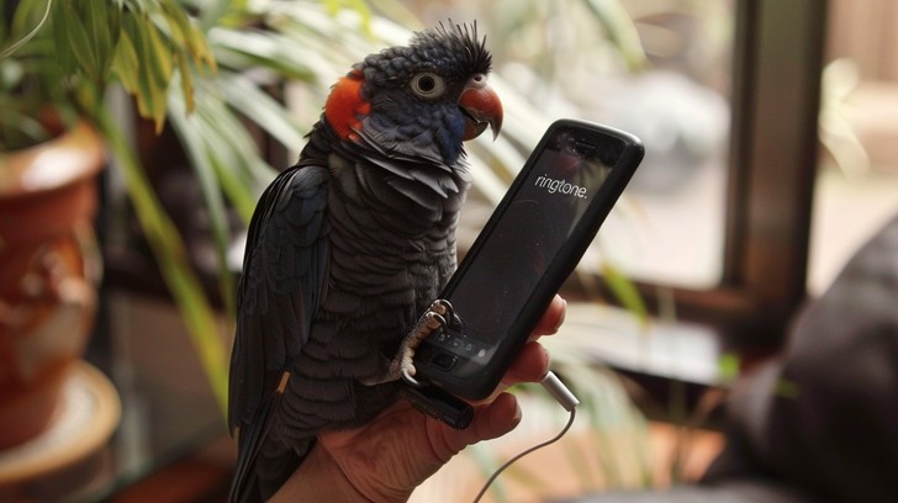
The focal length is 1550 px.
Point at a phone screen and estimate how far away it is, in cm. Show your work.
Pixel: (528, 238)
Opposite edges: (454, 351), (592, 137)
Apparent span = √((592 - 454)² + (351 - 137)²) = 255 px
Actual span ≈ 11.1 cm
Distance = focal length × actual span / apparent span = 1550 × 11.1 / 255 = 67.5 cm
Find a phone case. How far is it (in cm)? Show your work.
Pixel: (526, 253)
Opposite edges: (442, 388), (607, 127)
Apparent span = √((607 - 442)² + (388 - 127)²) = 309 px
Actual span ≈ 13.4 cm
Distance = focal length × actual span / apparent span = 1550 × 13.4 / 309 = 67.2 cm
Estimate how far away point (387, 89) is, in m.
0.676
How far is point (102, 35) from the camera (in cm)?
68.3
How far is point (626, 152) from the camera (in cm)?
65.4
